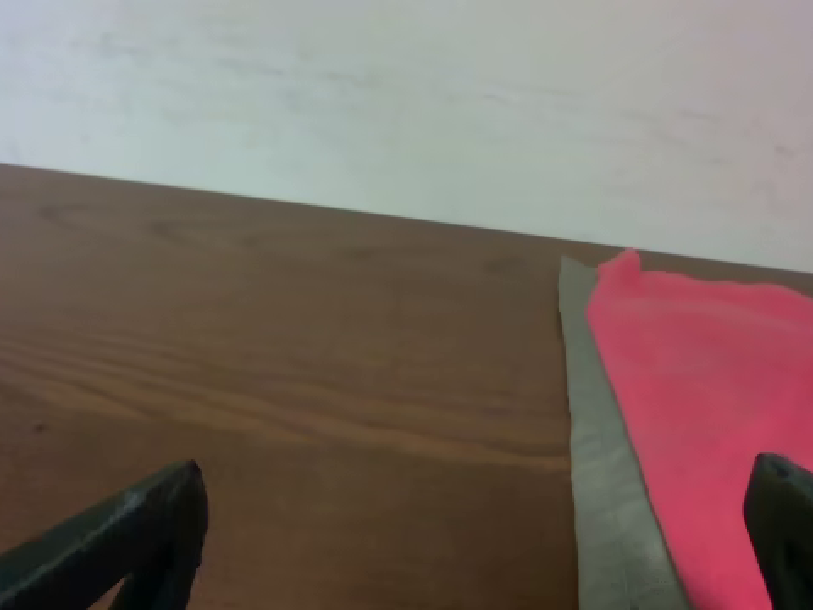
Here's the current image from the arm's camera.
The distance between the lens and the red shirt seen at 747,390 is 357 mm.
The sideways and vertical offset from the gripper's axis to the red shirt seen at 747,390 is 179 mm right and 129 mm down.
